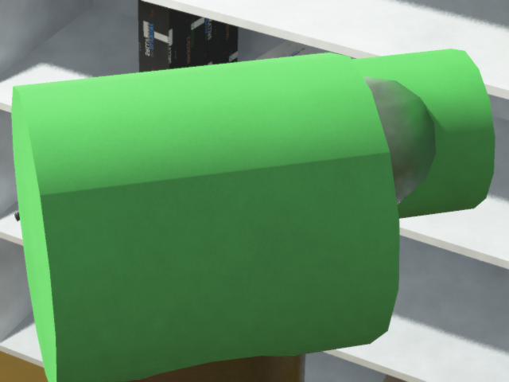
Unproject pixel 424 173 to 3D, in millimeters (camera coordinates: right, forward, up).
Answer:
(82, 697, 8)

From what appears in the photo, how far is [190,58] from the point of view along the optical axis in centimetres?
202.7

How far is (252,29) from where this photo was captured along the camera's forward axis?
175.8cm

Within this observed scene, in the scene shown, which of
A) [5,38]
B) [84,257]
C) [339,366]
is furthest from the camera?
[339,366]

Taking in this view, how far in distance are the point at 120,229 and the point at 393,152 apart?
0.749 ft

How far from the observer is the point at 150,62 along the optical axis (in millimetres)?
2009

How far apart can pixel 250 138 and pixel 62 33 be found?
185.6 centimetres

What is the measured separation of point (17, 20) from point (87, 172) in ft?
5.79

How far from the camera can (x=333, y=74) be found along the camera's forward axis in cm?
39.5

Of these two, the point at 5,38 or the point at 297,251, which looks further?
the point at 5,38

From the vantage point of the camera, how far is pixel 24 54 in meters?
2.13

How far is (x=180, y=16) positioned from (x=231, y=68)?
1585 millimetres

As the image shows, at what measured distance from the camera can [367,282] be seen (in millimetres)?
383

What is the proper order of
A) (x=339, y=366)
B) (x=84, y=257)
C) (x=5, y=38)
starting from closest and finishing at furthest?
(x=84, y=257), (x=5, y=38), (x=339, y=366)

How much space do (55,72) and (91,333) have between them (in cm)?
175.8

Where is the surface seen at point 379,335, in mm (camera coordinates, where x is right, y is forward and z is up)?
(35, 405, -40)

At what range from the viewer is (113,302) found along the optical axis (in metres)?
0.37

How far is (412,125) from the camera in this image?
2.113 ft

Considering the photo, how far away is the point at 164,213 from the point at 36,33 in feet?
5.97

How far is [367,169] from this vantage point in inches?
14.87

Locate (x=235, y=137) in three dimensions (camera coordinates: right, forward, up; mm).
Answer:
(-5, 375, 14)

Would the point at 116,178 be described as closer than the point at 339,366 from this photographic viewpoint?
Yes

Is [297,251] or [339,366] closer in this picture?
[297,251]
